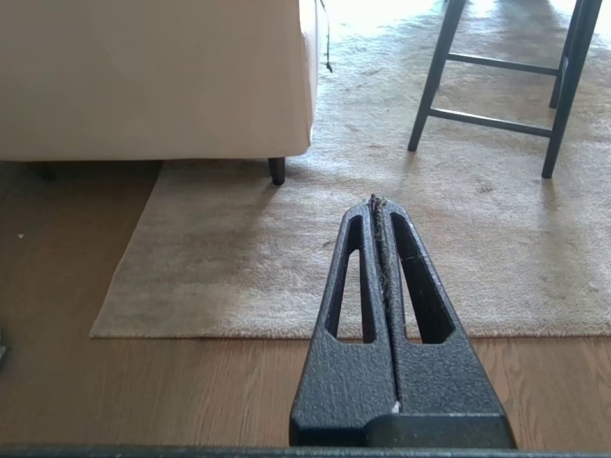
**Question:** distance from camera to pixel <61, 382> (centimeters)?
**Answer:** about 81.4 centimeters

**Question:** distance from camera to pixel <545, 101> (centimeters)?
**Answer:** about 129.0 centimeters

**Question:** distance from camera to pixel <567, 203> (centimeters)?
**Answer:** about 98.8 centimeters

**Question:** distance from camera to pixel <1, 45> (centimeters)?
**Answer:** about 81.6 centimeters

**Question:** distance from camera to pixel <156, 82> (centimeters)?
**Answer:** about 84.8 centimeters

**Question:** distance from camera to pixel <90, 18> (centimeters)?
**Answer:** about 76.5 centimeters

